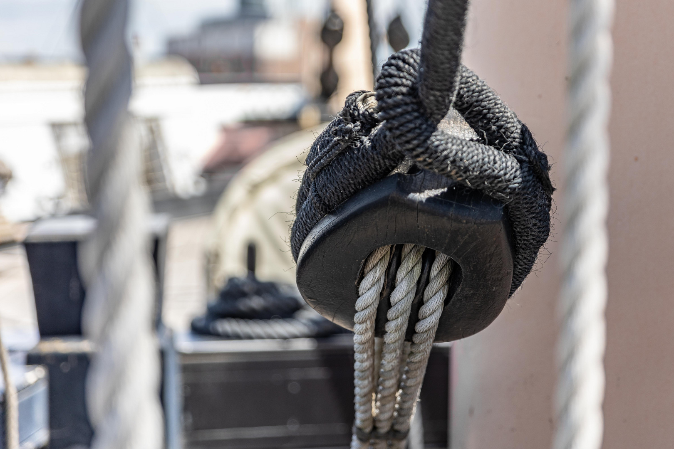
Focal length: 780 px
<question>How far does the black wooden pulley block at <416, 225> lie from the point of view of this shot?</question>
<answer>approximately 54.3 cm</answer>
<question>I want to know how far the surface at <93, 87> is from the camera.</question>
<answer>approximately 40.3 cm</answer>
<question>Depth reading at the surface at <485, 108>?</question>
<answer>approximately 56.1 cm</answer>
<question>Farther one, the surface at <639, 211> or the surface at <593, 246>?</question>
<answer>the surface at <639, 211></answer>
